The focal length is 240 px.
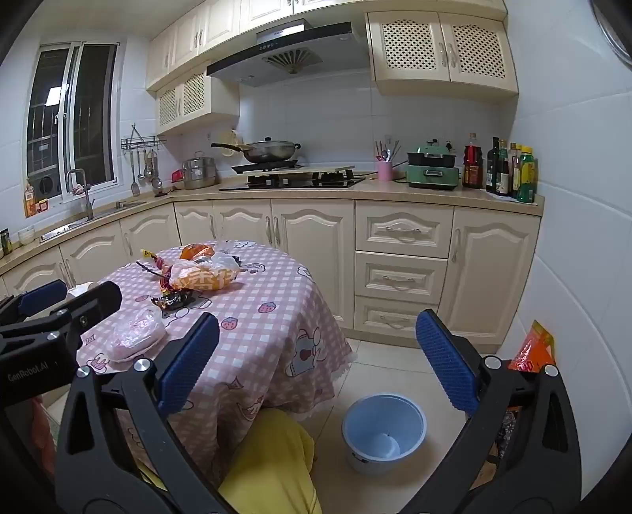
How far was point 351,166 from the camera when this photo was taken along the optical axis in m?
1.34

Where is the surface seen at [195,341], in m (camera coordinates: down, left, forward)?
(0.043, 0.053, 0.090)

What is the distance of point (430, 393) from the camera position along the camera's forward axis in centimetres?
83.7

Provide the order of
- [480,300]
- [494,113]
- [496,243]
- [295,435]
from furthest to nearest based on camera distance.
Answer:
1. [494,113]
2. [480,300]
3. [496,243]
4. [295,435]

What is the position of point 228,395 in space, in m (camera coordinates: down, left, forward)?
(0.192, 0.113, 0.249)

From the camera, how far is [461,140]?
3.768ft

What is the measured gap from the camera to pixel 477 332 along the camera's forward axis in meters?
0.94

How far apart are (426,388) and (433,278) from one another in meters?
0.50

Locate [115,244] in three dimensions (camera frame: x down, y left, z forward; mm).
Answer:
(5, 1139, 1024)

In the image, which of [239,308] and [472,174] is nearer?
[239,308]

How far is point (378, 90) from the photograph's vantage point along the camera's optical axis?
4.057ft

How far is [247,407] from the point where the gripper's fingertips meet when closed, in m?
0.26

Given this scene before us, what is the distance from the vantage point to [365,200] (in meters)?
0.95

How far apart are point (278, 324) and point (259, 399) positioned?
116 millimetres

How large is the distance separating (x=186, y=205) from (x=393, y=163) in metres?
1.28

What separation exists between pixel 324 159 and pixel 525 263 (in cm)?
128.9

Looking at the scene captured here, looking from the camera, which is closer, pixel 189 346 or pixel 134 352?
pixel 189 346

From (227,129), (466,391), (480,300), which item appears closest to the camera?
(466,391)

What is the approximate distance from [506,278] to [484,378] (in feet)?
3.50

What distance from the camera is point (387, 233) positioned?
3.154ft

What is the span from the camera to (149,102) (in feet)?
4.90

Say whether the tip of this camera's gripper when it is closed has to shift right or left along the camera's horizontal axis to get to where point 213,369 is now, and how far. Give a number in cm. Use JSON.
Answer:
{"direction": "left", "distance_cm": 12.6}

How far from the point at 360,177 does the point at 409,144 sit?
0.36 m

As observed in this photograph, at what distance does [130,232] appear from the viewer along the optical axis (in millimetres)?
1122

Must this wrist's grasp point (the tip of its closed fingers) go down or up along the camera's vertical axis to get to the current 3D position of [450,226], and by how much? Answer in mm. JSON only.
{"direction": "up", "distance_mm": 104}

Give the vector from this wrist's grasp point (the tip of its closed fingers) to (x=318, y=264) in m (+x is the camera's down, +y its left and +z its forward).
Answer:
(0.060, -0.003, 1.009)

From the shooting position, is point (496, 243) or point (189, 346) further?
point (496, 243)
